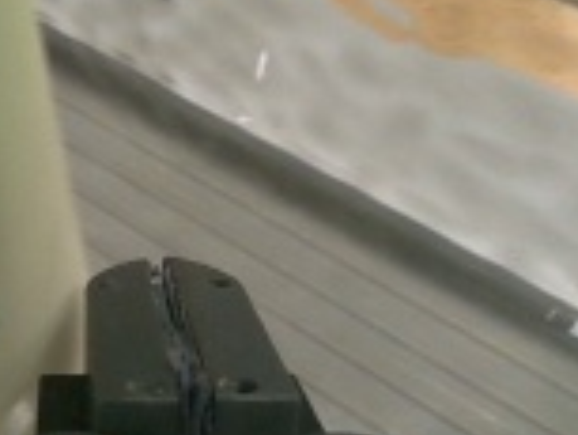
**Question:** Say whether the point at (436, 278) is located less than 50 cm from the camera that shot this.
**Answer:** yes

**Question:** What is the depth value of the point at (247, 39)? Use centimetres. Tell me briefly.
**Answer:** 19.2 cm or so.

**Question:** Distance of the point at (168, 240) from the lens? Use centimetres. Tell me briefly.
**Answer:** Close to 19.8 cm.

**Question:** How far away does the point at (398, 107) sit from the point where this was shot? Use centimetres. Tell me briefly.
**Answer:** 18.3 cm.

**Question:** Depth check: which is nearer the camera, the point at (300, 228) or the point at (296, 5)? Tell me briefly.
**Answer:** Going with the point at (296, 5).

**Question:** What is the distance between the point at (296, 5) and the point at (398, 107), measured point to point? Use centimetres. Tell me briefly.
**Answer:** Straight line: 3.0 cm.

**Question:** Estimate how far from the lens the point at (459, 149) is. Use centimetres. Answer in a sentence.
**Answer:** That's 18.3 cm.

